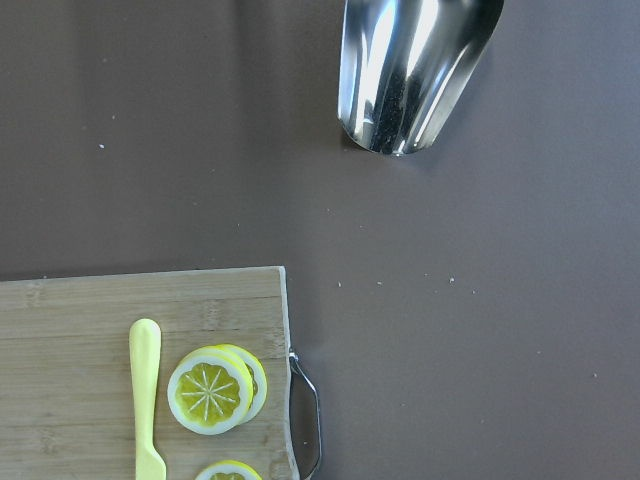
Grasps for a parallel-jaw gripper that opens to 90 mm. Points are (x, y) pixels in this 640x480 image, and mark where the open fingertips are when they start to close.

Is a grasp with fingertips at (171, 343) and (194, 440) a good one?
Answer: No

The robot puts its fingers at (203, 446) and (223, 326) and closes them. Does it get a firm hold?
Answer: Yes

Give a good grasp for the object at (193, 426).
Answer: [[206, 337], [227, 435]]

